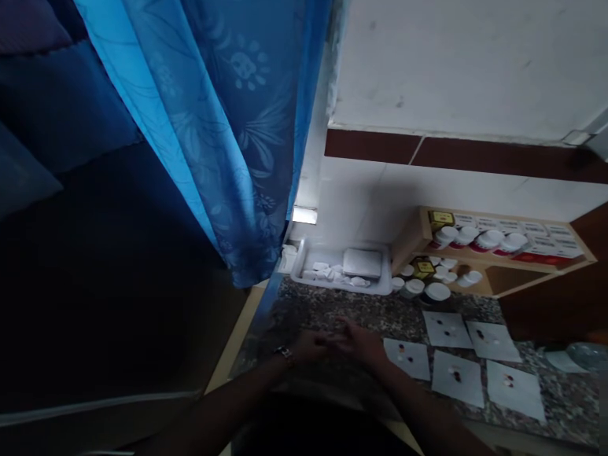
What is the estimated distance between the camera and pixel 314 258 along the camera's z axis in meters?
0.794

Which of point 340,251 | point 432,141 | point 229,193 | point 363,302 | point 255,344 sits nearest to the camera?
point 432,141

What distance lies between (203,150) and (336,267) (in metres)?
0.548

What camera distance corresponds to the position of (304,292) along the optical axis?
28.32 inches

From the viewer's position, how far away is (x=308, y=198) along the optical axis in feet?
2.342

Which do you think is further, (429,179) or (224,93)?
(429,179)

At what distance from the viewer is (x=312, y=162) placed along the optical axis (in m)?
0.566

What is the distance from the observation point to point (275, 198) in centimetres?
49.0

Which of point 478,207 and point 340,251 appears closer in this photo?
point 478,207

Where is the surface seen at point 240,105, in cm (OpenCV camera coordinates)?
(-7.5, -19.3, 28.0)

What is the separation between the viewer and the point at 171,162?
19.32 inches

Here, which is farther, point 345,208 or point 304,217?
point 304,217

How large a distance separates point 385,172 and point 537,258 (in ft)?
1.274

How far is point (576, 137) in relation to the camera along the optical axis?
370 mm

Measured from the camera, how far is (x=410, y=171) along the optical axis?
1.572 ft

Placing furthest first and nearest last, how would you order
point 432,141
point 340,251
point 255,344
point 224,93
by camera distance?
point 340,251 > point 255,344 > point 432,141 > point 224,93

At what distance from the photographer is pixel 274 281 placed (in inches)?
29.31

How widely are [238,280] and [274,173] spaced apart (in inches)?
25.73

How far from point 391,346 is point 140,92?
0.830 metres

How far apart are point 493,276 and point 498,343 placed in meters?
0.236

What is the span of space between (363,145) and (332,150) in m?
0.059

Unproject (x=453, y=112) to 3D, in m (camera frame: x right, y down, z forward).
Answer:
(0.229, -0.235, 0.367)

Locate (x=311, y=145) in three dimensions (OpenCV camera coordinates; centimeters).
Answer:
(1.7, -23.8, 51.9)
